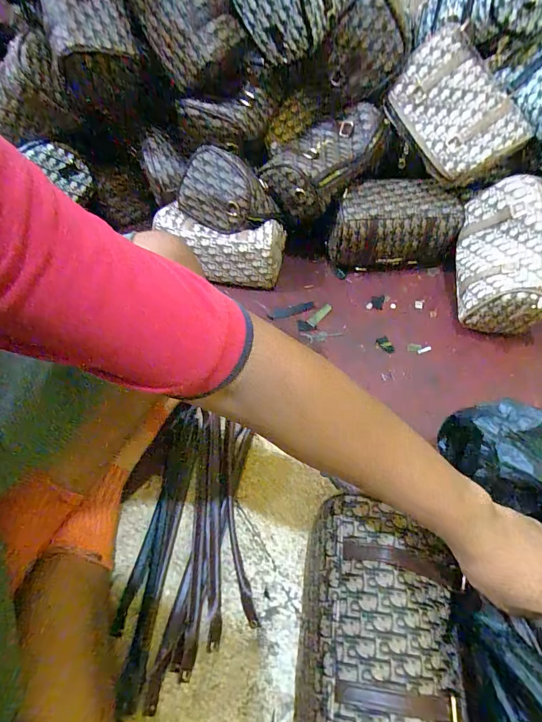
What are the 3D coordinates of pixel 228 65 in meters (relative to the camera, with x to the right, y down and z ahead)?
(-0.071, -0.488, 0.628)

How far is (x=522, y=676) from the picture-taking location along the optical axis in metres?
0.311

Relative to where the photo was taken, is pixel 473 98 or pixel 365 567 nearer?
pixel 365 567

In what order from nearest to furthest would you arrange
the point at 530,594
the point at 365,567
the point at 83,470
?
1. the point at 530,594
2. the point at 365,567
3. the point at 83,470

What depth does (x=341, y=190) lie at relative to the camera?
664mm

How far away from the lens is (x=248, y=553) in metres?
0.476

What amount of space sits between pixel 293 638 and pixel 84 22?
0.918 m

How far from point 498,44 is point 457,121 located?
0.123 meters

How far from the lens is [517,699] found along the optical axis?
0.310 m

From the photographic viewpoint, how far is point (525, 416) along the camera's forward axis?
404 millimetres

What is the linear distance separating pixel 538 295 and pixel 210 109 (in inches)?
24.42

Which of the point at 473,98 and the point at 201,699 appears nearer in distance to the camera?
the point at 201,699

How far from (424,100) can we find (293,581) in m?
0.766

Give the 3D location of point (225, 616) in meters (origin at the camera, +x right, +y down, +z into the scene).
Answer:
(-0.052, 0.294, 0.437)

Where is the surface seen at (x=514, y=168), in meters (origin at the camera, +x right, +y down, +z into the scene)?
(0.426, -0.336, 0.666)

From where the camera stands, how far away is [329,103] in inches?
28.90

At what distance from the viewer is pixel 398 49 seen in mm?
631

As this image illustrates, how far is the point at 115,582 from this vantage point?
45.7 cm

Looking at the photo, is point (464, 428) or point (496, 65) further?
point (496, 65)

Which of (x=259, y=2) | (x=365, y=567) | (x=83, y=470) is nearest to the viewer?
(x=365, y=567)

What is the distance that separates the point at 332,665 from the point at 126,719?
0.748 feet

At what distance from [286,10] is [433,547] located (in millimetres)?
781

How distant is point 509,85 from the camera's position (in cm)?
63.9
